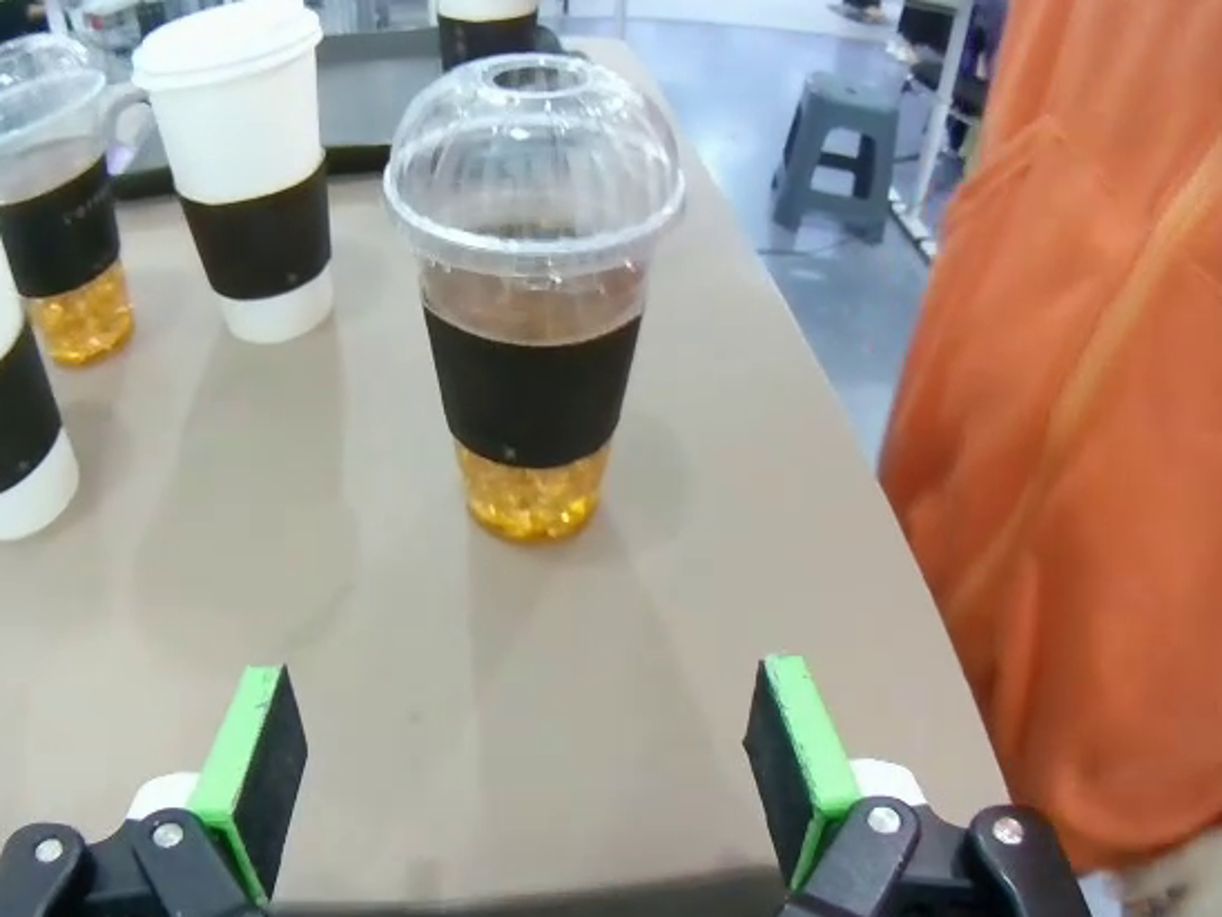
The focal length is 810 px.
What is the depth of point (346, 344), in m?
0.409
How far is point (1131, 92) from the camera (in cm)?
22.4
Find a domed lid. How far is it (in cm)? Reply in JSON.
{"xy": [531, 166], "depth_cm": 20.2}
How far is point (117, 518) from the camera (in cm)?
32.6
